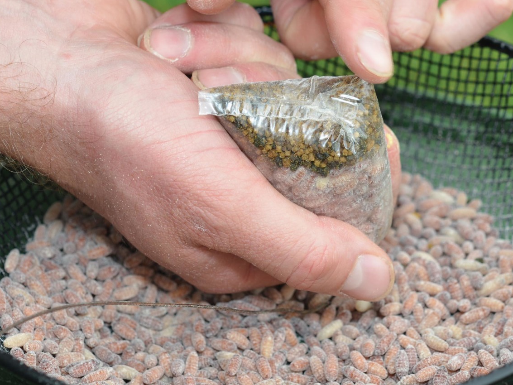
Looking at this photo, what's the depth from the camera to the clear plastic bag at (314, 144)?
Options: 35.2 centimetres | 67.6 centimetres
35.2 centimetres
